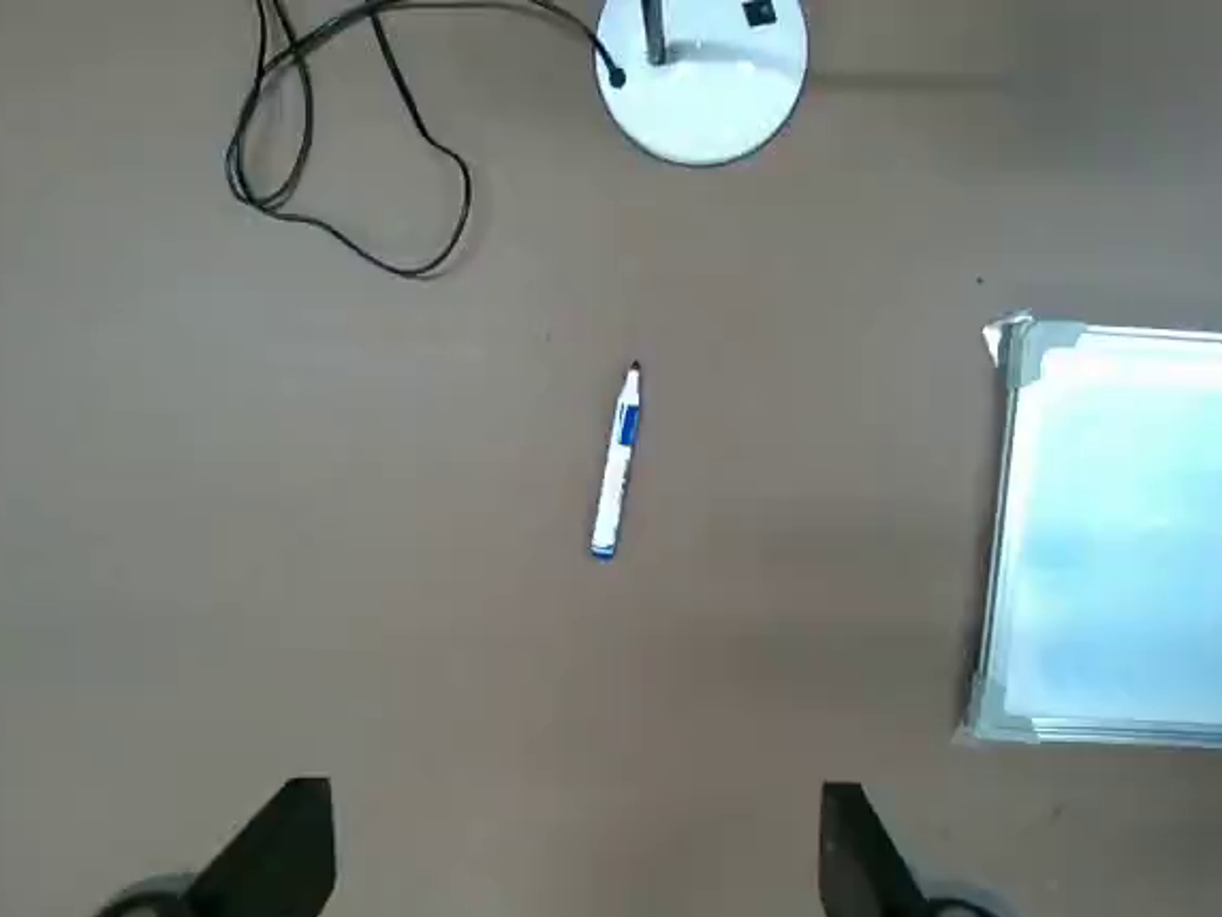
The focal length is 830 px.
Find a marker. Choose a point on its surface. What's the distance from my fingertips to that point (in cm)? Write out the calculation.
Where the fingertips would meet: pixel (581, 794), depth ≈ 15.6 cm
Marker: pixel (629, 405), depth ≈ 56.2 cm
Ahead = object depth - fingertip depth = 56.2 - 15.6 = 40.6 cm
Right of the fingertips ≈ 1.1 cm
Down from the fingertips ≈ -13.2 cm
Total distance = √(ahead² + right² + down²) = √(40.6² + 1.1² + (-13.2)²) = 42.7 cm
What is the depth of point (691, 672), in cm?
59.2
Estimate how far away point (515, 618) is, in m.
0.58
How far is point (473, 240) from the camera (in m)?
0.56
